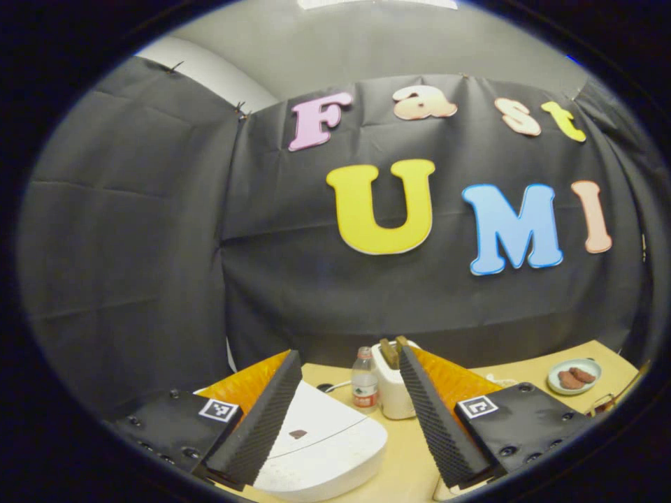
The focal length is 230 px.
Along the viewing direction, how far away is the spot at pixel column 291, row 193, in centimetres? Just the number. 80.0
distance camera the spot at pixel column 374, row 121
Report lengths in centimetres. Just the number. 71.5
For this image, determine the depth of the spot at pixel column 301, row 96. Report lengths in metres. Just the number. 0.902
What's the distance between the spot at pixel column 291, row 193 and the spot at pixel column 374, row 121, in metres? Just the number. 0.455
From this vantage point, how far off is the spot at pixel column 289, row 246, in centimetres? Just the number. 77.7
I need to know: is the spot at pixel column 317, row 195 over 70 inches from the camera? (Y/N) N
